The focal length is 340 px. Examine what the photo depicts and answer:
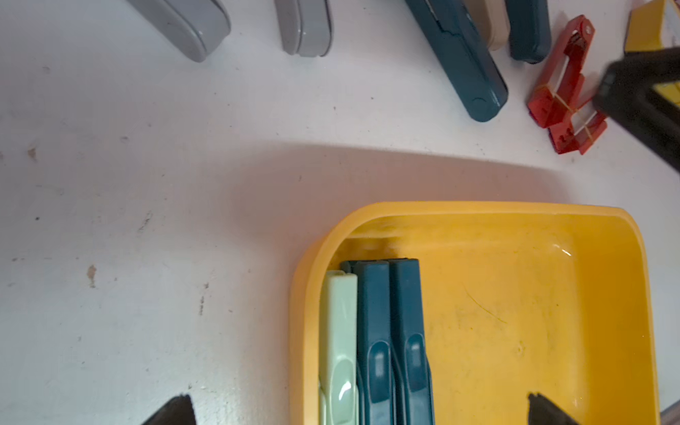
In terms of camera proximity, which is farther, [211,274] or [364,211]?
[211,274]

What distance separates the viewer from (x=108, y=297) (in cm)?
18.5

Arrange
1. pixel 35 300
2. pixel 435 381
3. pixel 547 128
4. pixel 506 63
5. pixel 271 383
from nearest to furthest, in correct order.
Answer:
pixel 35 300
pixel 271 383
pixel 435 381
pixel 506 63
pixel 547 128

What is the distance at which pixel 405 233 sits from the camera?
0.842 ft

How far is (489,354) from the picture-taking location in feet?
0.979

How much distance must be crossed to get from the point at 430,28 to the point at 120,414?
13.13 inches

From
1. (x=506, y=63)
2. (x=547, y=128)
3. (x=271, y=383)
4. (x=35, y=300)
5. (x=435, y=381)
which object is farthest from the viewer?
(x=547, y=128)

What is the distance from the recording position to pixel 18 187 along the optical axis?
6.84 inches

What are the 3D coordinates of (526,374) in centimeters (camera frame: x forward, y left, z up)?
(31.8, -18.1, -14.7)

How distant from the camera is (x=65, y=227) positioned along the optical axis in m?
0.180

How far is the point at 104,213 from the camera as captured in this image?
18.8 cm

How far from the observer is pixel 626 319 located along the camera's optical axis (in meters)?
0.318

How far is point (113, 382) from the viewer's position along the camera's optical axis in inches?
7.18

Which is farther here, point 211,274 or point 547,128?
point 547,128

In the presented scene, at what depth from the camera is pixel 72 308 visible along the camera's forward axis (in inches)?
7.01

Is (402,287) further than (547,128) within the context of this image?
No

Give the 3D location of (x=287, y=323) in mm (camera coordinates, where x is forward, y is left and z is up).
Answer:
(225, 34, -69)

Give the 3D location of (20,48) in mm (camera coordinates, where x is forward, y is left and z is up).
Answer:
(179, 157, 76)

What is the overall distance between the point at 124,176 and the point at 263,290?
9.9 cm

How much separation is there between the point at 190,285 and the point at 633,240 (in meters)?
0.378

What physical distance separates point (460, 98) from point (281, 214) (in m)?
0.200

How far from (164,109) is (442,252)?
222 millimetres

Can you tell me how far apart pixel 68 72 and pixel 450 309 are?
291mm
